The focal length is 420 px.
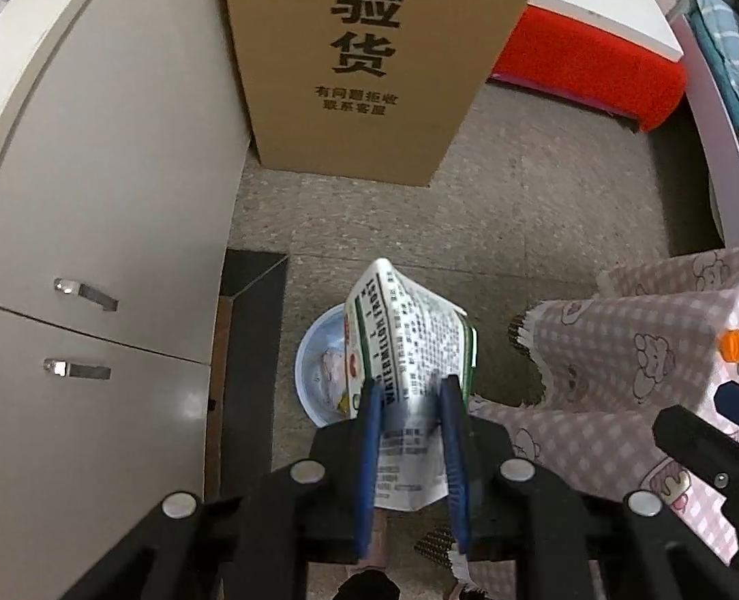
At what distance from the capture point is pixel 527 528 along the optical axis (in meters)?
0.061

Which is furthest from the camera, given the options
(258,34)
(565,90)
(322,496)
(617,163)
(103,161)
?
(617,163)

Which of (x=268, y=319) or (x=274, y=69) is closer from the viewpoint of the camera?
(x=274, y=69)

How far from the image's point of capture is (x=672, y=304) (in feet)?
1.112

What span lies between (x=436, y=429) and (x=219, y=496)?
2.964 feet

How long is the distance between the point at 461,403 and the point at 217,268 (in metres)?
0.794

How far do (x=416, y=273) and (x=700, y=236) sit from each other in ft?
3.412

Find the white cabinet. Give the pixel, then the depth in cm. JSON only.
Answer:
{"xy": [84, 212], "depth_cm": 32.2}

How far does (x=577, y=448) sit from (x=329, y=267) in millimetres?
713

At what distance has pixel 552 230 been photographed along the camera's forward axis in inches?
41.12

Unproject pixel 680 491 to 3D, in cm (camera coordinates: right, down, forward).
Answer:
(24.1, 15.7, 23.9)

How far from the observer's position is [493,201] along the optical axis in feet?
3.421

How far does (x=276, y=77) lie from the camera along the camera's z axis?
660 millimetres

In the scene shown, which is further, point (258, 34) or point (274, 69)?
point (274, 69)

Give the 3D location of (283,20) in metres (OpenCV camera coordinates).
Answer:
(-0.141, -0.419, 0.525)

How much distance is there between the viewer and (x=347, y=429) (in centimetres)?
9.7

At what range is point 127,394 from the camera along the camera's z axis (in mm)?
448

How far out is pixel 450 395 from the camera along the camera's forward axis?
107 millimetres

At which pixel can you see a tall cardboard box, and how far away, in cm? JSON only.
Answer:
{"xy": [384, 1], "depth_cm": 47.8}

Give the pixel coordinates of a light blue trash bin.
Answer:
(317,369)
